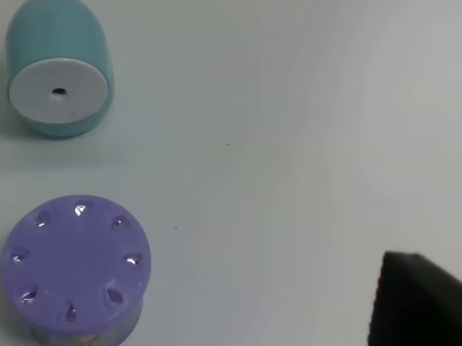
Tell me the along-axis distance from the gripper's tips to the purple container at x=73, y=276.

7.6 inches.

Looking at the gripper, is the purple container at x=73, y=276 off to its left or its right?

Left.

